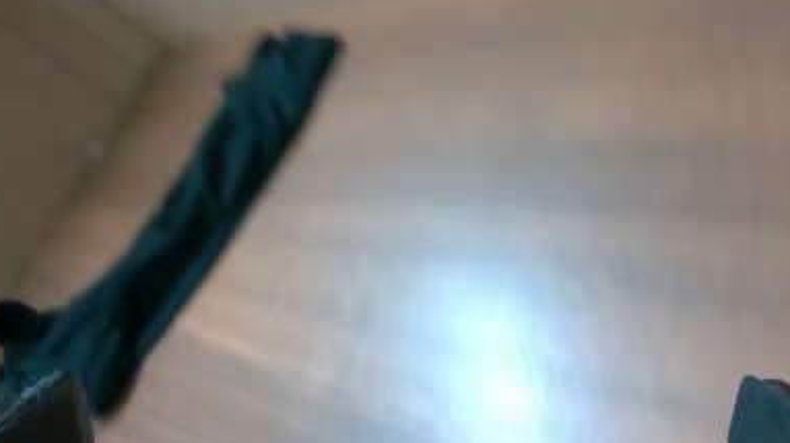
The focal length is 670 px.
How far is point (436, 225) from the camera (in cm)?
46.4
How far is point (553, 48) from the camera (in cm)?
48.8
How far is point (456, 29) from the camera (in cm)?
57.6
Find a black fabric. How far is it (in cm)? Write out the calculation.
Location: (91, 338)
Edge pixels: (14, 384), (306, 116)
Apparent size = √((306 − 14)² + (384 − 116)²) = 396 px
Physical size ≈ 38.0 cm
Distance = focal length × physical size / apparent size = 670 × 38.0 / 396 = 64.3 cm
